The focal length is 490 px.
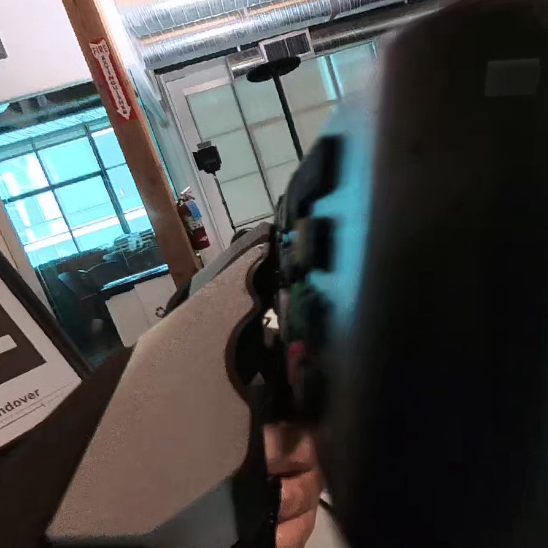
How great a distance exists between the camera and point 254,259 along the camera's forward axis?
12.7 centimetres

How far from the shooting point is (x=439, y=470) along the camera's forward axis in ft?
0.166

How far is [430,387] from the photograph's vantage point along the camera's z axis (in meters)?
0.050

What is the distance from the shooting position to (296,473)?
0.640ft

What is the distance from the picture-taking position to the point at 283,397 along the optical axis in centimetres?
17.4

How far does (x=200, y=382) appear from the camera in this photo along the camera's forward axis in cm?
8.8

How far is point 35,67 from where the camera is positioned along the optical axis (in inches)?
164.67

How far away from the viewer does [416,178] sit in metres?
0.048
